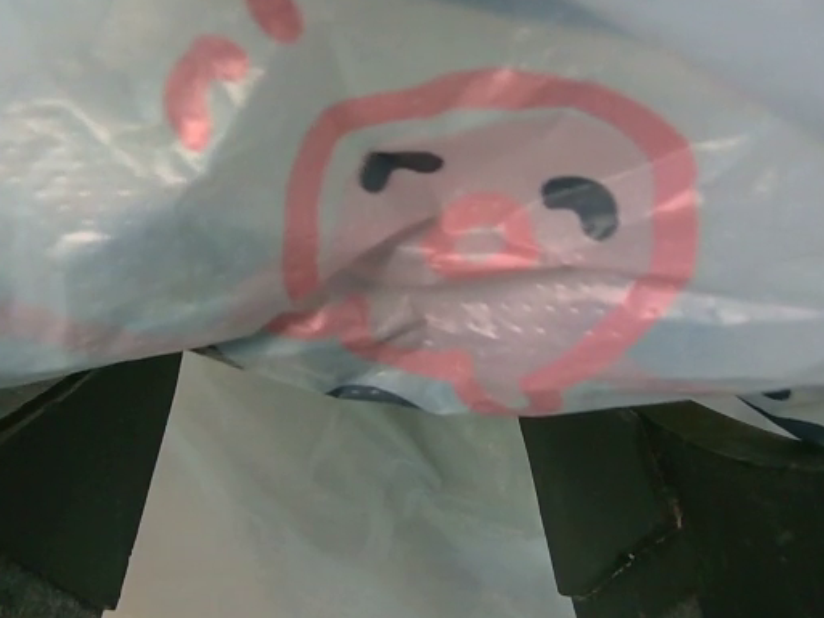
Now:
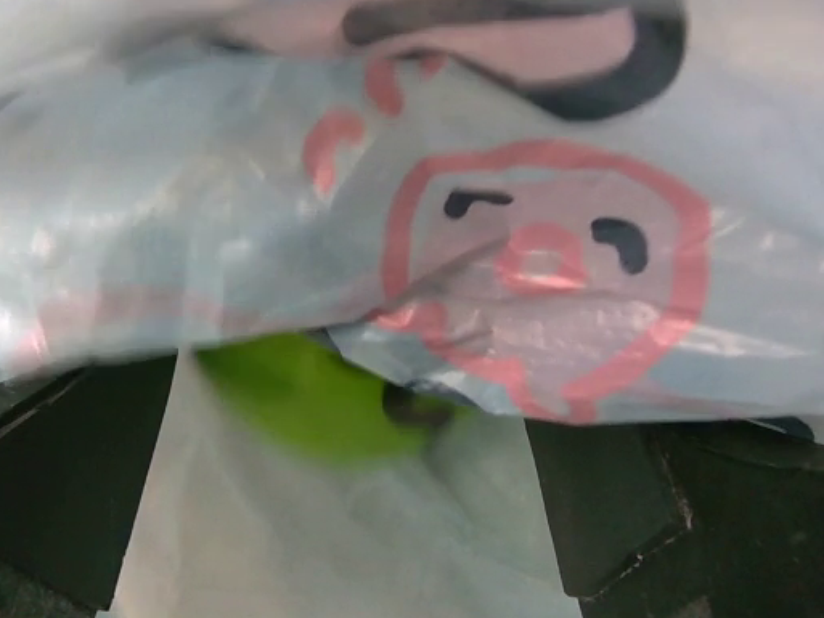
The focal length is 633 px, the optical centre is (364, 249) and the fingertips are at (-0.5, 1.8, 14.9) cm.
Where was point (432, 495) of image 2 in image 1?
[397, 450]
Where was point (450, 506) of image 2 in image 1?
[416, 460]
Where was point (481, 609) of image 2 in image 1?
[455, 568]
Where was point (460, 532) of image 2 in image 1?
[428, 485]
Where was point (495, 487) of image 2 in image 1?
[465, 438]
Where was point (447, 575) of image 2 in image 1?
[420, 537]
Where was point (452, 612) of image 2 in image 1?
[426, 574]
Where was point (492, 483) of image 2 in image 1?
[462, 436]
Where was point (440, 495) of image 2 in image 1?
[406, 450]
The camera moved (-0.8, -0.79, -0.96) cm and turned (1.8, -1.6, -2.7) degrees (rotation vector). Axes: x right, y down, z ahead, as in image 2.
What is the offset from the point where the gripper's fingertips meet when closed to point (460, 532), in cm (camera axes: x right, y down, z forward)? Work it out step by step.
Match in image 1: (428, 485)
Lens distortion: small
With the camera's turn undone = (428, 485) rotated by (-1.8, 1.6, 2.7) degrees = (435, 512)
Disparity in x = 435 - 460 = -25 px
Pixels from centre = 435 - 364 = 71 px
Depth = (focal length * move right - pixels from centre * move ahead) / disparity = (633 * (-0.8) - 71 * (-0.96)) / (-25) = (-506.4 - (-68.16)) / (-25) = -438.24 / (-25) = 17.5 cm
Right of the camera = (x - centre x) * depth / focal length = (460 - 364) * 17.5 / 633 = 2.7 cm
Down from the camera = (y - centre y) * depth / focal length = (532 - 249) * 17.5 / 633 = 7.8 cm
Offset = (right, down, depth) - fingertips = (2.7, 7.8, 17.5) - (-0.5, 1.8, 14.9) = (3.2, 6.0, 2.6) cm
Between the fingers? no
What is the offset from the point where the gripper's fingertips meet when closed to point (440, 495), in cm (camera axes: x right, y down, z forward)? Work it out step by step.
Match in image 1: (406, 450)
Lens distortion: small
With the camera's turn undone = (406, 450) rotated by (-1.8, 1.6, 2.7) degrees = (414, 475)
Disparity in x = 414 - 440 = -26 px
Pixels from centre = 414 - 364 = 50 px
Depth = (focal length * move right - pixels from centre * move ahead) / disparity = (633 * (-0.8) - 50 * (-0.96)) / (-26) = (-506.4 - (-48)) / (-26) = -458.4 / (-26) = 17.6 cm
Right of the camera = (x - centre x) * depth / focal length = (440 - 364) * 17.6 / 633 = 2.1 cm
Down from the camera = (y - centre y) * depth / focal length = (495 - 249) * 17.6 / 633 = 6.8 cm
Offset = (right, down, depth) - fingertips = (2.1, 6.8, 17.6) - (-0.5, 1.8, 14.9) = (2.6, 5.0, 2.7) cm
Between the fingers? no
